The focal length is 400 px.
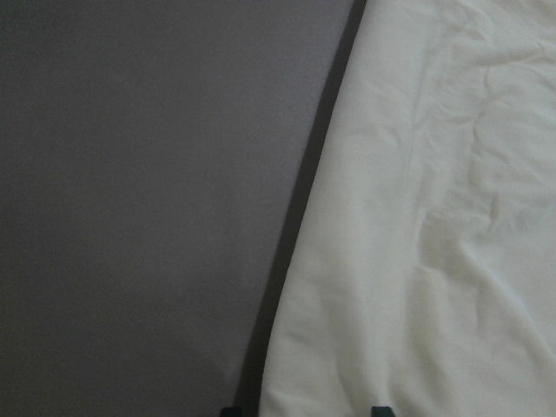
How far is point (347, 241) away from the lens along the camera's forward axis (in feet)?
0.554

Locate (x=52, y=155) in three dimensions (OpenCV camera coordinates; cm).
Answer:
(-8.2, -2.0, 14.7)

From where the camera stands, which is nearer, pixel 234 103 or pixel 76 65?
pixel 76 65

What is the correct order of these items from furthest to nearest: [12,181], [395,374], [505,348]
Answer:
[505,348] > [395,374] > [12,181]

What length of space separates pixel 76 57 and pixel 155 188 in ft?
0.192

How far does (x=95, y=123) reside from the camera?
154 millimetres

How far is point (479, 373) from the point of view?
17.9cm

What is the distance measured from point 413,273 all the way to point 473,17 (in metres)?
0.159

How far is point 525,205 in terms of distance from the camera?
205 mm

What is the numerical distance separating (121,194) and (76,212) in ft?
0.054

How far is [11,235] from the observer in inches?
5.45

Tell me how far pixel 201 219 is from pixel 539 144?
187 millimetres

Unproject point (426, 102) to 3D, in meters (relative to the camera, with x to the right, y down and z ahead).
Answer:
(0.077, -0.056, 0.209)

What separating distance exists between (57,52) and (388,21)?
6.14 inches

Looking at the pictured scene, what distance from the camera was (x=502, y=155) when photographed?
0.695ft

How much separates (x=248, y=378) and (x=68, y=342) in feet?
0.220

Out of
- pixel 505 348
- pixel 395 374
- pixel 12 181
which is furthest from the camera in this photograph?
pixel 505 348

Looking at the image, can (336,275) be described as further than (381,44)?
No

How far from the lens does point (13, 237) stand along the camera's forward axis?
138mm

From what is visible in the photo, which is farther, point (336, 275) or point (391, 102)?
point (391, 102)

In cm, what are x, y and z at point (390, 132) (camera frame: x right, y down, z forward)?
(5.3, -3.7, 19.3)

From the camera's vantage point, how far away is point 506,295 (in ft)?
0.620

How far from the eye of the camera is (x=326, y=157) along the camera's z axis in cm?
18.1
